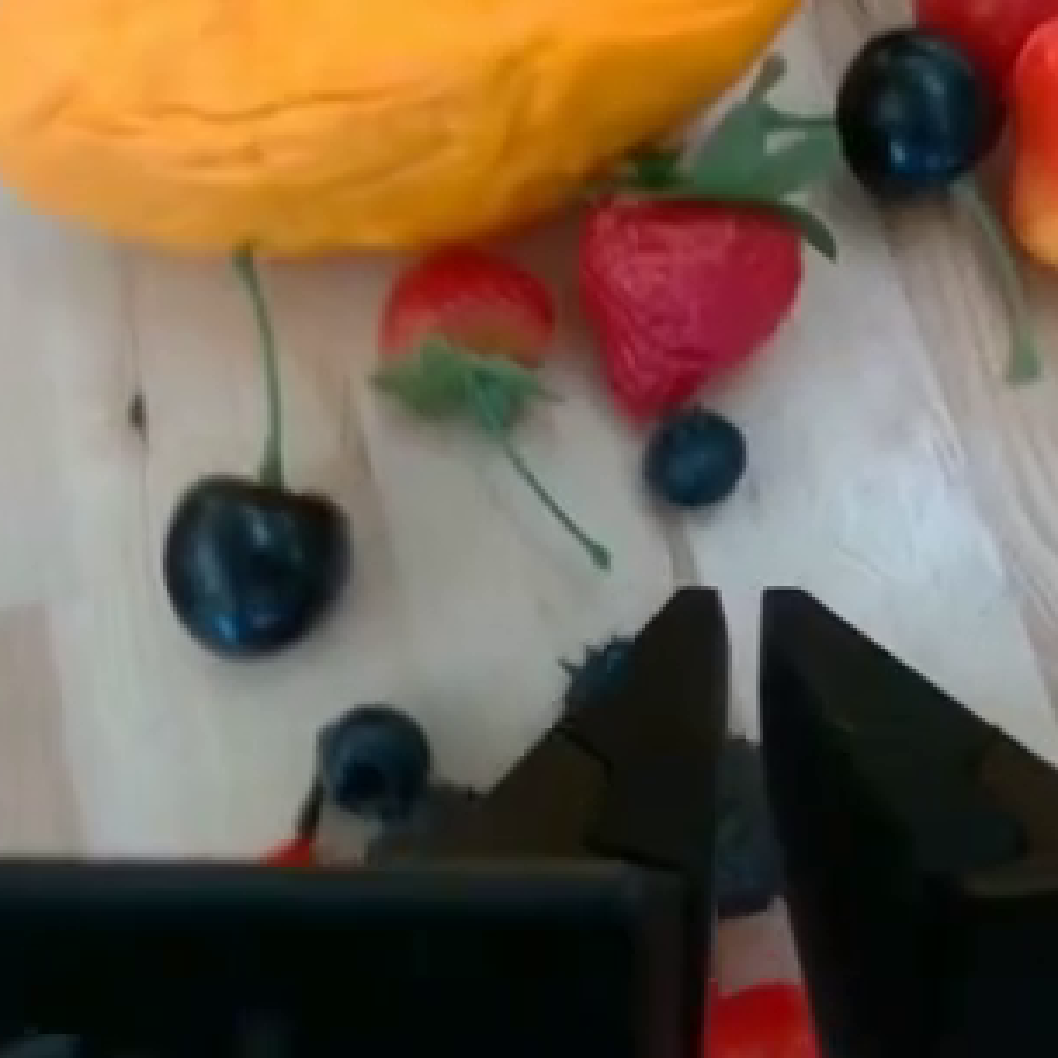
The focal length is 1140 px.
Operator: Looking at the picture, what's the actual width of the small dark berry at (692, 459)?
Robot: 1.4 centimeters
